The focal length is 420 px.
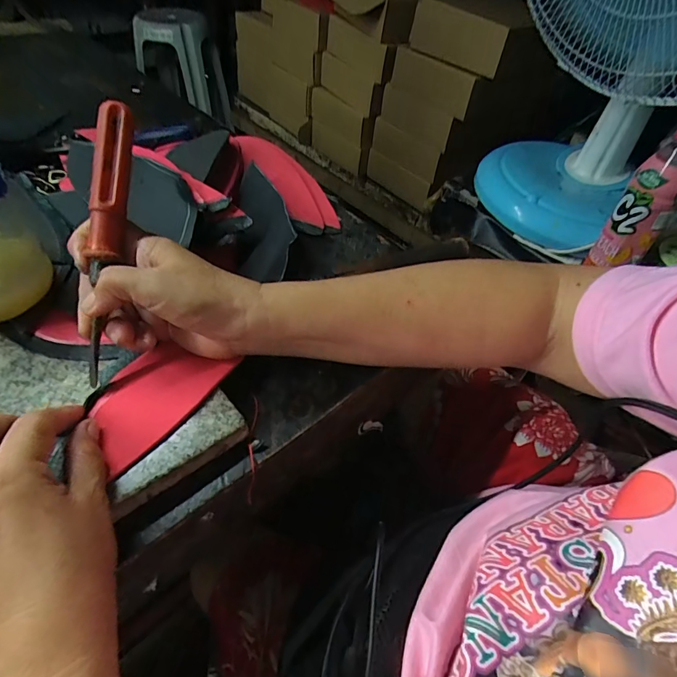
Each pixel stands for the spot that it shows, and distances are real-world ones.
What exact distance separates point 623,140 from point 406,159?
1.648 feet

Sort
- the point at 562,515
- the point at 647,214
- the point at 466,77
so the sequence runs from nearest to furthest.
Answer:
the point at 562,515, the point at 647,214, the point at 466,77

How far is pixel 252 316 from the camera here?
268 mm

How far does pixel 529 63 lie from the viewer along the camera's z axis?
0.695 metres

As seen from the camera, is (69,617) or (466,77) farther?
(466,77)

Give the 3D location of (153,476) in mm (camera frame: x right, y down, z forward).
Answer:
(-107, 80, 243)

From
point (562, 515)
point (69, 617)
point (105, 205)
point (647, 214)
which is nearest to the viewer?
point (69, 617)

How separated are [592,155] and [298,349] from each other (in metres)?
0.616

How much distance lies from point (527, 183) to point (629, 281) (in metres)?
0.441

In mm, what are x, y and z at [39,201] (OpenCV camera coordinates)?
(-290, -133, 407)

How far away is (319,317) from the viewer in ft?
0.906

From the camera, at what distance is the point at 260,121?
140.6cm

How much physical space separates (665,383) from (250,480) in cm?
24.7

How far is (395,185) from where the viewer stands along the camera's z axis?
3.203 feet

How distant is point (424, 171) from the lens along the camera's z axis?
106.0 cm

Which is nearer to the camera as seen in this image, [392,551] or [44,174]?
[392,551]

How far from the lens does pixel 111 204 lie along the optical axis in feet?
0.832

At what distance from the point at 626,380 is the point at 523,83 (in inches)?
27.49

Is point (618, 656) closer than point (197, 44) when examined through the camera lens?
Yes

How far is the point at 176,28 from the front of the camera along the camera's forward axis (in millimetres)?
1670

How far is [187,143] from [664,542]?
21.15 inches

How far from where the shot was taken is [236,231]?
14.80 inches

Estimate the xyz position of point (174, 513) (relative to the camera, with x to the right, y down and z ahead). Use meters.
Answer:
(-0.097, 0.104, 0.249)
